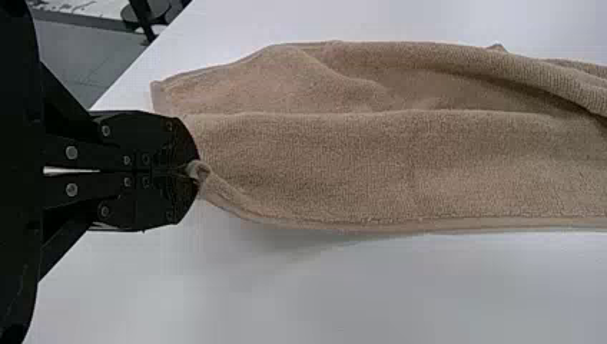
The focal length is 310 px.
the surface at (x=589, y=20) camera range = 388 mm
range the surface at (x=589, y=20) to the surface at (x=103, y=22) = 2209 mm
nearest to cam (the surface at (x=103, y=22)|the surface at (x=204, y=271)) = The surface at (x=204, y=271)
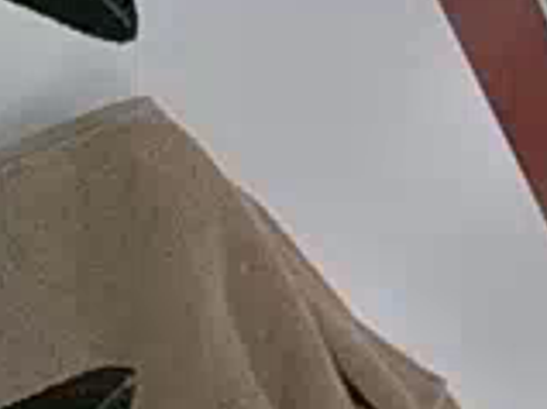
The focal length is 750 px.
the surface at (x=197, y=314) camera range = 319 mm
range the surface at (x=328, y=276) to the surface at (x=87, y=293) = 159 mm
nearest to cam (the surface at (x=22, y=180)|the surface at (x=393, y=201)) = The surface at (x=22, y=180)
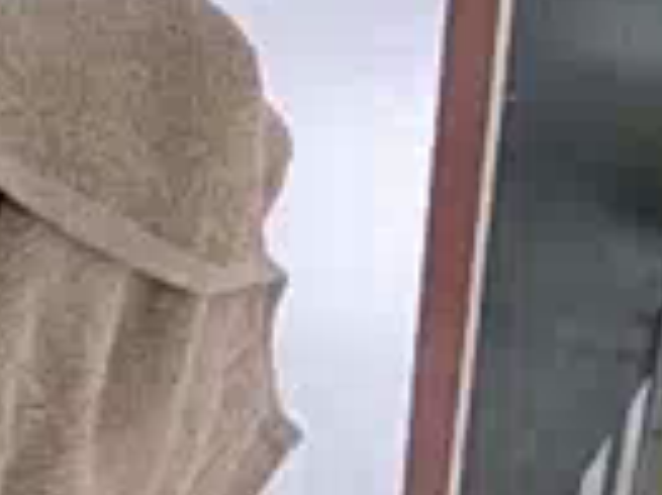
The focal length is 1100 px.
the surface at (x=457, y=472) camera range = 3605 mm
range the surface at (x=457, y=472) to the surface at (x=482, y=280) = 667 mm
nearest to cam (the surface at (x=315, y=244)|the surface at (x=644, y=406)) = The surface at (x=315, y=244)
